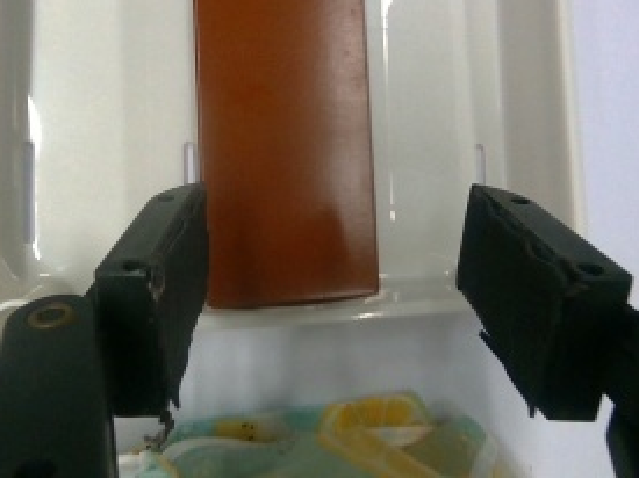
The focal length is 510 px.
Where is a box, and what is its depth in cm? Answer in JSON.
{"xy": [282, 96], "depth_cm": 13.7}
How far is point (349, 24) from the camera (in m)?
0.142
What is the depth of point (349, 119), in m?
0.140
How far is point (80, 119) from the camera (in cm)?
17.9
